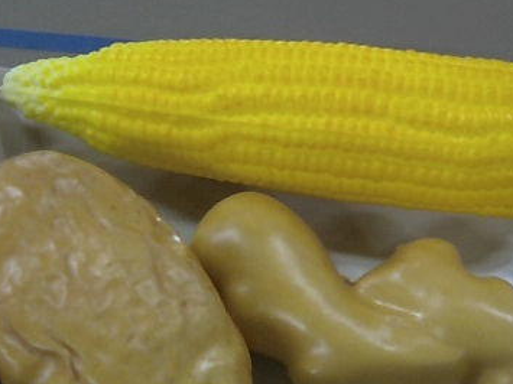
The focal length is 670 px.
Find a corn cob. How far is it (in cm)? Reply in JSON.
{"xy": [347, 121], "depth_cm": 19.1}
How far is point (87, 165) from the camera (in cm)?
17.2
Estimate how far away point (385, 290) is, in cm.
18.7
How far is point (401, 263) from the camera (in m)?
0.19
